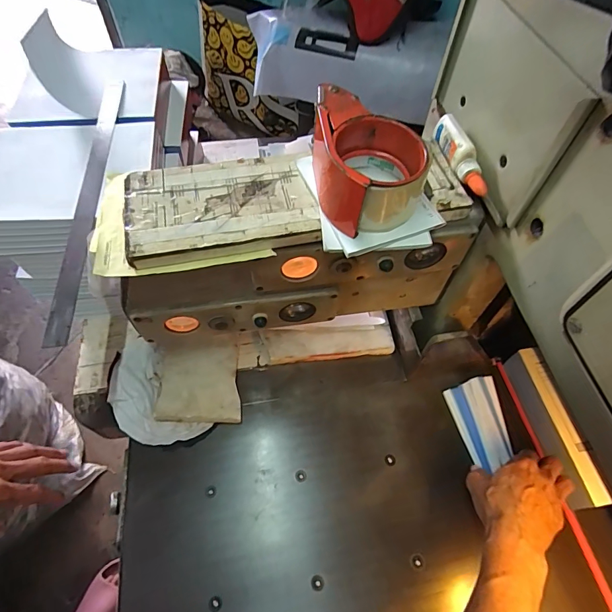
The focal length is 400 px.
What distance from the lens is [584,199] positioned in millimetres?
290

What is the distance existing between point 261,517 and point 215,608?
3.92 inches

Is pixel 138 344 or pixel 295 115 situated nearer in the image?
pixel 138 344

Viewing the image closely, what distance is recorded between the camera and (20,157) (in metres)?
0.512

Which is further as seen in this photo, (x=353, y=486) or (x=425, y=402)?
(x=425, y=402)

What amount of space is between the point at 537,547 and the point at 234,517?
12.94 inches

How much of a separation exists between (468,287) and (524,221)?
135 millimetres

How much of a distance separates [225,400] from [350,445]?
0.180m

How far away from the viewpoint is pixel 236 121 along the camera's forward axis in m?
1.306

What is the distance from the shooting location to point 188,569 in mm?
459

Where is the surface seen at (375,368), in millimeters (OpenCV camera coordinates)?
(104, 94, 604)

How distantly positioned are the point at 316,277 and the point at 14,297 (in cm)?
186.4

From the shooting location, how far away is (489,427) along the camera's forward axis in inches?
21.50

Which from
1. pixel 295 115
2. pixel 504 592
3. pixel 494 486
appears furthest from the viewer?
pixel 295 115

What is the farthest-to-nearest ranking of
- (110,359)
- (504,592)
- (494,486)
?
(110,359), (494,486), (504,592)

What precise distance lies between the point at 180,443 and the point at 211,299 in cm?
22.0

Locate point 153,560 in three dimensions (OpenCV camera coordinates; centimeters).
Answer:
(-17.7, 29.4, 46.3)

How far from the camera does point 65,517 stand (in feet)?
4.188

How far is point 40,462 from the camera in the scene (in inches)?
18.44

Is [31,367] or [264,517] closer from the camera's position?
[264,517]

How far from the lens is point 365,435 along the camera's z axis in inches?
21.58

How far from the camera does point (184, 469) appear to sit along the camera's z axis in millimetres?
518

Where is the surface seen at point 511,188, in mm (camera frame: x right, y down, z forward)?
(187, -107, 364)
